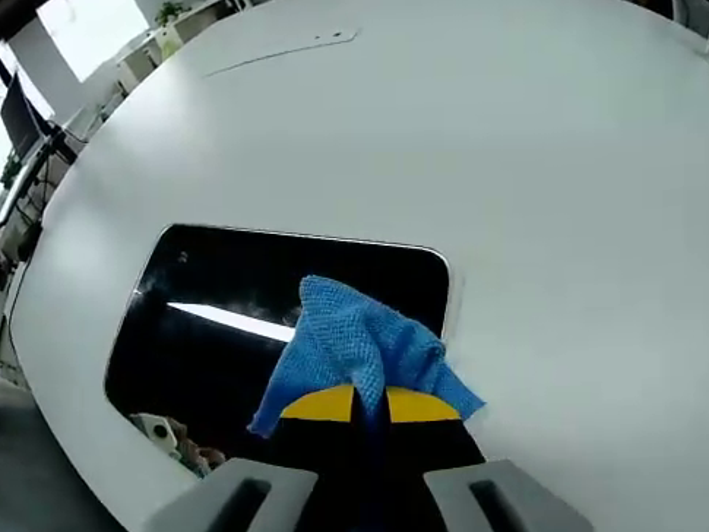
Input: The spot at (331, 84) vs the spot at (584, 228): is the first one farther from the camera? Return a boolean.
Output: True
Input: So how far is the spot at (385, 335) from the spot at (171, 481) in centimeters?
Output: Roughly 16.8 centimeters.
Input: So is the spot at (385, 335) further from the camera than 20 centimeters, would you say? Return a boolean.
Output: False
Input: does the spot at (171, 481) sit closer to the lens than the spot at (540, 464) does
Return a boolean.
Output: False
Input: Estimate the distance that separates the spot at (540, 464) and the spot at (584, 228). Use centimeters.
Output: Roughly 13.2 centimeters.
